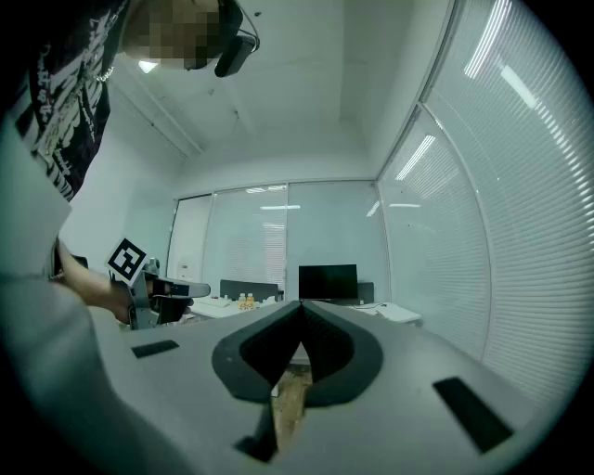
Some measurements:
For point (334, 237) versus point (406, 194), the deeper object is point (334, 237).
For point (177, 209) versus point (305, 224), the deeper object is point (177, 209).
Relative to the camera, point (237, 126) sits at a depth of 226 cm.
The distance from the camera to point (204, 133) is 222 cm.
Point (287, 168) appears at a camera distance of 205 cm.
